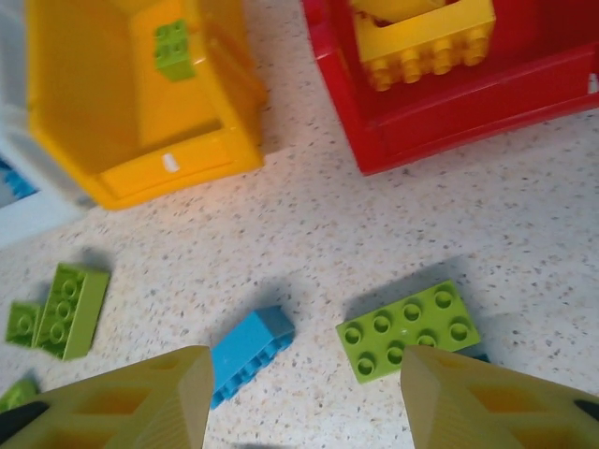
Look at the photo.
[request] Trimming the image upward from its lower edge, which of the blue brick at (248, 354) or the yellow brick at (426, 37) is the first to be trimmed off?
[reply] the blue brick
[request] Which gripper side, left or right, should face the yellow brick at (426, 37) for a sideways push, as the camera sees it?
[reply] right
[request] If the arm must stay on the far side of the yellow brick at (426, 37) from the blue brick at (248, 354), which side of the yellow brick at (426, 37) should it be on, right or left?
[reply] right
